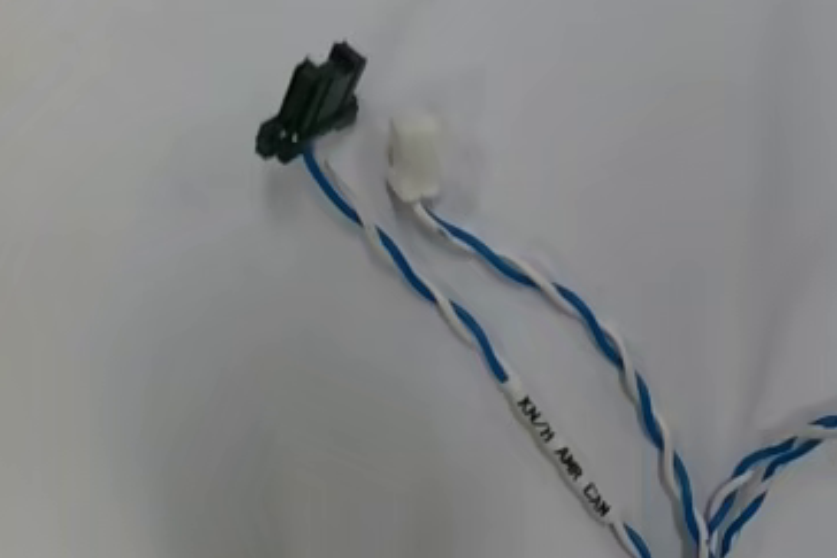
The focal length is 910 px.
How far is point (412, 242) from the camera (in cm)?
10.8
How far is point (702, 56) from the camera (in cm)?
10.3
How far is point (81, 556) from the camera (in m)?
0.117
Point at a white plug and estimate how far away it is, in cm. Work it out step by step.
Position in the image: (412, 150)
Opposite edges: (412, 113), (412, 203)
Size in pixels = 203 − 113 = 90 px
True size ≈ 1.0 cm
Depth = focal length × true size / size in pixels = 910 × 1.0 / 90 = 10.1 cm
